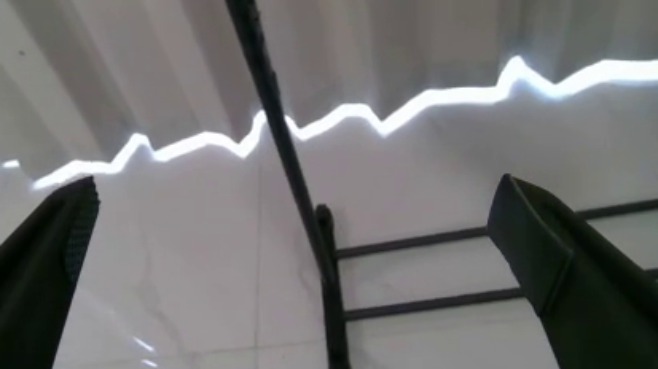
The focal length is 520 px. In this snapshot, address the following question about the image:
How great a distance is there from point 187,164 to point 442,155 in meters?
0.602

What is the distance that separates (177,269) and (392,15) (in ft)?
2.338

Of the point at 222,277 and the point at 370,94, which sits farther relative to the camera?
the point at 370,94

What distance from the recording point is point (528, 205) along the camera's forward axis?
21.2cm

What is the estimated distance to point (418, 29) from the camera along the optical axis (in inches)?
46.99

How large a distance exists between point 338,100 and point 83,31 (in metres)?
0.612

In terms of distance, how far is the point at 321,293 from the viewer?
1.005 m

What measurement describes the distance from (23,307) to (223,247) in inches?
38.04

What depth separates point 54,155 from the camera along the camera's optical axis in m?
1.266

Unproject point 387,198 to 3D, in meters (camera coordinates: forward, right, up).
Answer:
(1.141, 0.120, -0.030)

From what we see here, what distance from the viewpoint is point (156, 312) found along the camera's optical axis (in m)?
1.012

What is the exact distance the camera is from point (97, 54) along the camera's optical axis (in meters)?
1.138

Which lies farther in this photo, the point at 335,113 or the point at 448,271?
the point at 335,113

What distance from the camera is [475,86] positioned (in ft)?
4.216

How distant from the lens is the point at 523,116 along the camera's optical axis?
1225 mm

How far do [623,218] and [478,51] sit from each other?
45.7 centimetres

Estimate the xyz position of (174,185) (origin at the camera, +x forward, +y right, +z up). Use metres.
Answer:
(1.231, -0.377, -0.002)

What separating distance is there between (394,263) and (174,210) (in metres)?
0.513

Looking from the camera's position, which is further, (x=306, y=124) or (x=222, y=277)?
(x=306, y=124)

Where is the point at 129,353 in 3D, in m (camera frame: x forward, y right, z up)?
(0.960, -0.388, -0.332)

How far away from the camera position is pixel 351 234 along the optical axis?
1.092m
